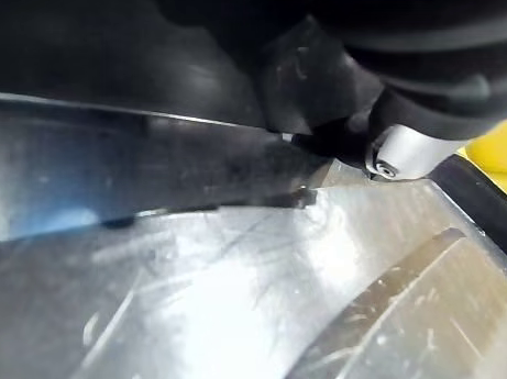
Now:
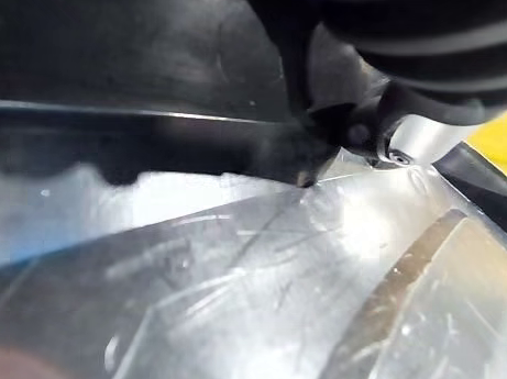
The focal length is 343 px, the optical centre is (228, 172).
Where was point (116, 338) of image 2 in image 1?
moved
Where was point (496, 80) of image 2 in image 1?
on the gripper
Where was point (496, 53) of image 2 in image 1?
on the gripper
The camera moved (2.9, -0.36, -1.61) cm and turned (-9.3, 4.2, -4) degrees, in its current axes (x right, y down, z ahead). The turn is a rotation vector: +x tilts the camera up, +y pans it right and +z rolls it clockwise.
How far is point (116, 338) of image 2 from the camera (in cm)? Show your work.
In image 1: it moved, so can't triangulate
Depth ≈ 7.5 cm
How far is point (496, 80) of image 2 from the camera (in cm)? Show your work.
In image 1: it moves with the camera, so can't triangulate
Depth ≈ 7.5 cm
